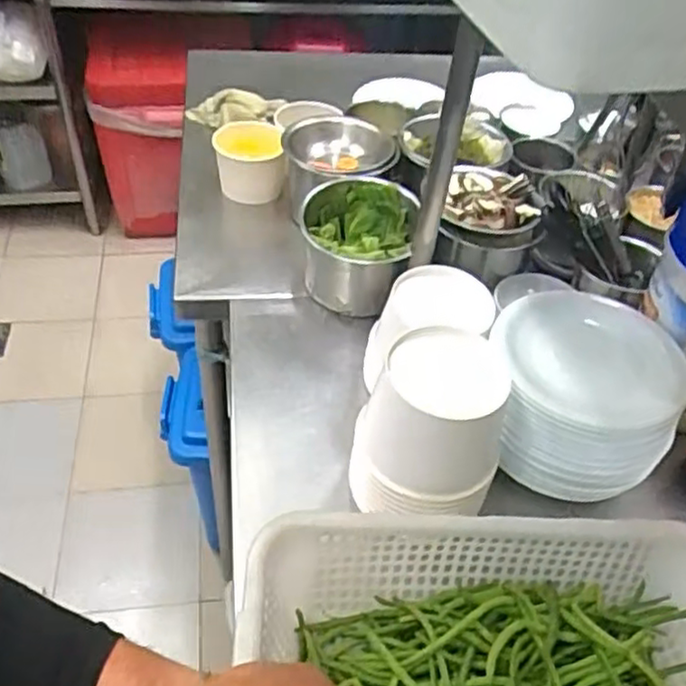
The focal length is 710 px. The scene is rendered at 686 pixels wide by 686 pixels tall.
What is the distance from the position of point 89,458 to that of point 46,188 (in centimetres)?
83.0

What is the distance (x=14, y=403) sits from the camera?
1644 millimetres

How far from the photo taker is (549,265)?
2.845 ft

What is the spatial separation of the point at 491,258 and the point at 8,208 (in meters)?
1.61

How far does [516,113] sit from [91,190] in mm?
1369

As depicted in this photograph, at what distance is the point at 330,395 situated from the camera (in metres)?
0.77

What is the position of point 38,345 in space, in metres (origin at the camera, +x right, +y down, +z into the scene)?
(-0.772, 0.007, 1.793)

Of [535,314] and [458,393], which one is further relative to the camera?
[535,314]

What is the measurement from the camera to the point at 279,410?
0.79m

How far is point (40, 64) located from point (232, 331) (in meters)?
1.15

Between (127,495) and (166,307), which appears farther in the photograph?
(127,495)

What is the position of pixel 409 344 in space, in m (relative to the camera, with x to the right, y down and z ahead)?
(0.058, 0.002, 0.614)

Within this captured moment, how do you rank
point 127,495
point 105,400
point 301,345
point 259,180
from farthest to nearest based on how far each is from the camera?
point 105,400 > point 127,495 > point 259,180 > point 301,345

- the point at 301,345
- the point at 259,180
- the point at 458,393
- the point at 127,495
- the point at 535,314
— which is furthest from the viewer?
the point at 127,495

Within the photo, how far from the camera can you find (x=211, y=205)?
0.97 meters

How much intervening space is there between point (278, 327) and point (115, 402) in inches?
38.10

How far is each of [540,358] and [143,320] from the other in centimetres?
134.8

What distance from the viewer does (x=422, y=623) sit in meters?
0.57

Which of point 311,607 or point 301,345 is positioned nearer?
point 311,607

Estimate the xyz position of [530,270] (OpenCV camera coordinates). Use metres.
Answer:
(0.230, -0.089, 0.868)

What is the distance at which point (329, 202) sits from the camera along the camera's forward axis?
86.4 centimetres

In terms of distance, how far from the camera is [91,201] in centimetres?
209.3

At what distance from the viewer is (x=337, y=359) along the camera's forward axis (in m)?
0.81
